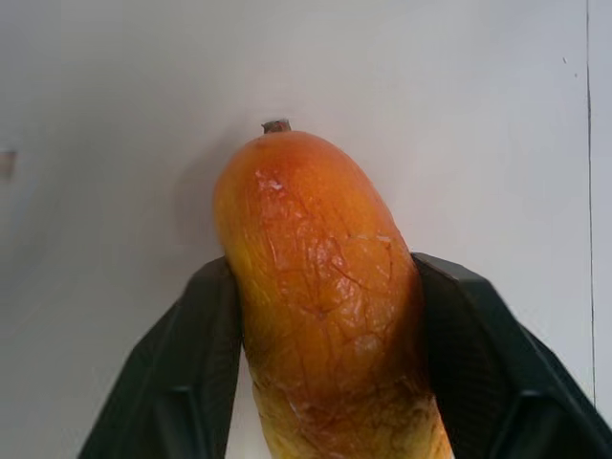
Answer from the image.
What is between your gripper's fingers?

A wrinkled, orange-yellow fruit that looks like a mango is between my fingers.

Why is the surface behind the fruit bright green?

It isn't green; it's whitish-grey.

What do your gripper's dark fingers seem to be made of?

Black plastic or rubber

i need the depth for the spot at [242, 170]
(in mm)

77 mm

